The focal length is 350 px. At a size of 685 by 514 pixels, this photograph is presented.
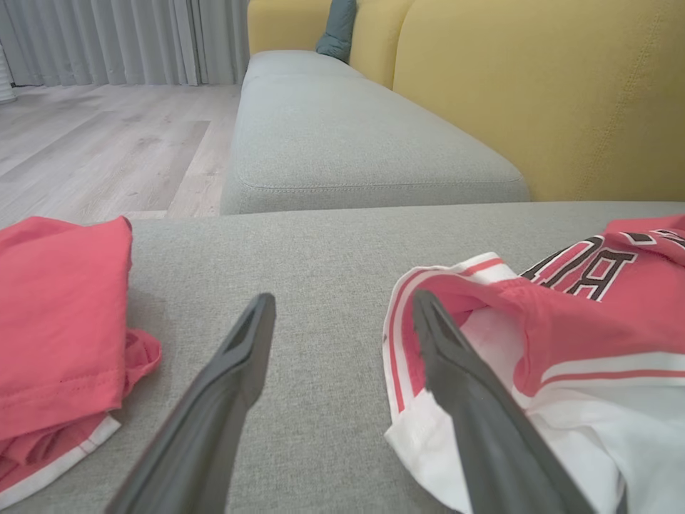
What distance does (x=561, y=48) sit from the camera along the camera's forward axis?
0.62m

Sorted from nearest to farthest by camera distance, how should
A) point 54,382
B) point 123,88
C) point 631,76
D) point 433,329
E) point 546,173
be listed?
1. point 433,329
2. point 54,382
3. point 631,76
4. point 546,173
5. point 123,88

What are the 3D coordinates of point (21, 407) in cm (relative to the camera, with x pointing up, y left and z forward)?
(-6.5, 14.0, 14.2)

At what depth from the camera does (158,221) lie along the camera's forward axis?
367 mm

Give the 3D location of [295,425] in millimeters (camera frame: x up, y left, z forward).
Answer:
(-88, 24, 178)

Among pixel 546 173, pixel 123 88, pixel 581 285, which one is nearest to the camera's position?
pixel 581 285

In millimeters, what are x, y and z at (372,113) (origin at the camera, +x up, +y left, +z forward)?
(339, -72, 839)

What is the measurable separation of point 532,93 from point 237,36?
3.26 metres

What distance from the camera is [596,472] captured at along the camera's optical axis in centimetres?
13.3

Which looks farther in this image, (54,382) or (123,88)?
(123,88)

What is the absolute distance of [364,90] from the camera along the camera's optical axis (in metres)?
1.15

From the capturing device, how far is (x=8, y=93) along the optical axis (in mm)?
2442

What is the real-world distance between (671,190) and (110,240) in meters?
0.85

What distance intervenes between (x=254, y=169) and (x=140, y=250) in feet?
1.01

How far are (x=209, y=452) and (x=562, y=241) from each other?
0.38 meters

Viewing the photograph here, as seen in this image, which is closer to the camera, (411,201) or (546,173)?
(411,201)

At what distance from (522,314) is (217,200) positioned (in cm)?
125.0

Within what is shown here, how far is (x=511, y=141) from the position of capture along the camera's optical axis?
756 millimetres

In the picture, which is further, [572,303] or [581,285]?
[581,285]

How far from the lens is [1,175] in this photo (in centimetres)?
137.1

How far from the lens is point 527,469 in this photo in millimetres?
55

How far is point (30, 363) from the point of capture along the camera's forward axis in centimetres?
15.3

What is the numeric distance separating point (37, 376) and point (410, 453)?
171mm
